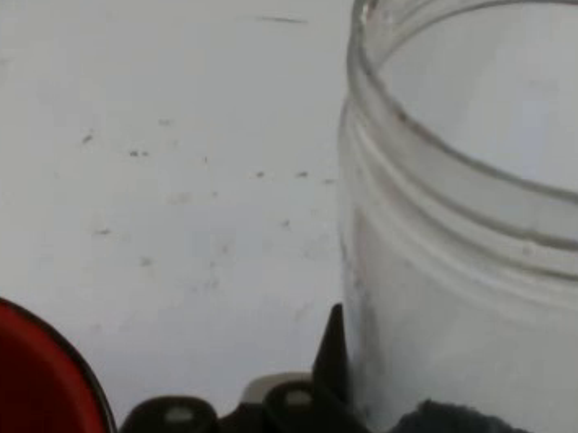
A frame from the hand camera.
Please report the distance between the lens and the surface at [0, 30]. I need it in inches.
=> Around 19.3 inches
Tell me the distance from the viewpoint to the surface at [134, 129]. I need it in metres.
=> Around 0.435 metres
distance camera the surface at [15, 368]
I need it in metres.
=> Around 0.282 metres
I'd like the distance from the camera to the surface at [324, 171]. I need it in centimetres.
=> Around 41.4 centimetres
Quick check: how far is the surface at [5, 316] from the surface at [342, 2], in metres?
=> Around 0.287 metres
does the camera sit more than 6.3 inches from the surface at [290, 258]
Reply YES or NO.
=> YES
